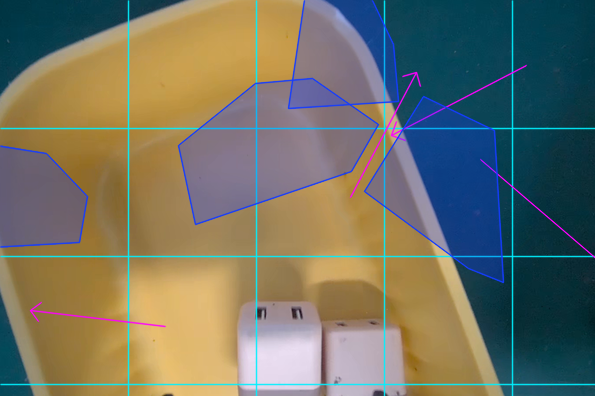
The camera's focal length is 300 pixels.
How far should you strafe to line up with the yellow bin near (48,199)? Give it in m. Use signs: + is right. -0.104
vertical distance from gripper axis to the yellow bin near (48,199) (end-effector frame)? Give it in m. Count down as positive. -0.035
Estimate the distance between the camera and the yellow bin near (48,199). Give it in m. 0.136
